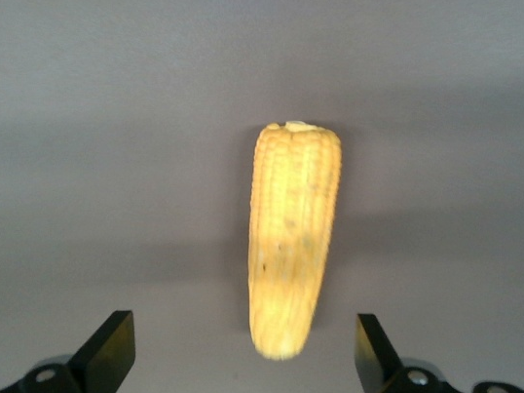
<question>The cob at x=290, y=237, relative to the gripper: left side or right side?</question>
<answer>right</answer>
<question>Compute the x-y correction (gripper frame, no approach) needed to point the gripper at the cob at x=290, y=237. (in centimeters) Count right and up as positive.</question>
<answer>(2.1, 2.4)</answer>
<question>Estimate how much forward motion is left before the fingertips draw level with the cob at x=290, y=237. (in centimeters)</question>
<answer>5.4</answer>
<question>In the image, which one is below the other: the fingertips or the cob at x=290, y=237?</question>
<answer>the fingertips</answer>
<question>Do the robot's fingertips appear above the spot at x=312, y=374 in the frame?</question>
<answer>yes</answer>
